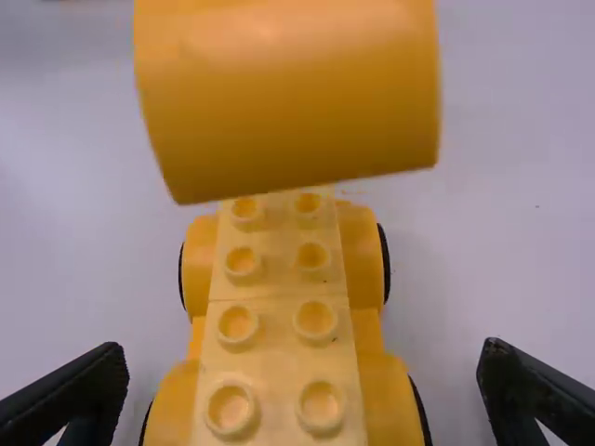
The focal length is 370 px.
### How far laterally do the gripper fingers have to travel to be aligned with the yellow block at pixel (267, 95)? (in meters) Reply in plain English.
Probably 0.004 m to the left.

### gripper cam: up or down to line up with the yellow block at pixel (267, 95)? Reply in plain English.
That's a move up.

